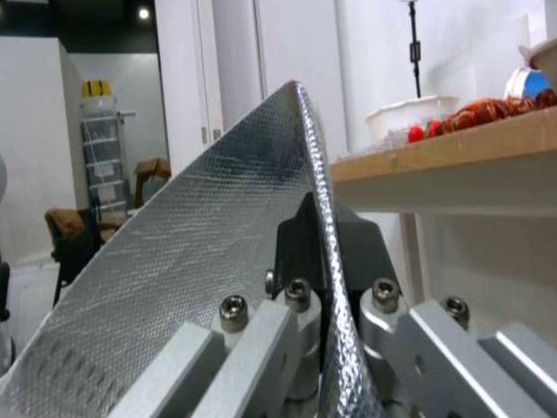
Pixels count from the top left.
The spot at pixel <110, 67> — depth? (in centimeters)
499.2

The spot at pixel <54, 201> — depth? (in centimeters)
282.6

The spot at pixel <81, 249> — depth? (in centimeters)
227.9

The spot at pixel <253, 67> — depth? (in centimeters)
139.2

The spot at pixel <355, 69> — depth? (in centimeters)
143.1

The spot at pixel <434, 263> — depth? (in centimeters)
114.7

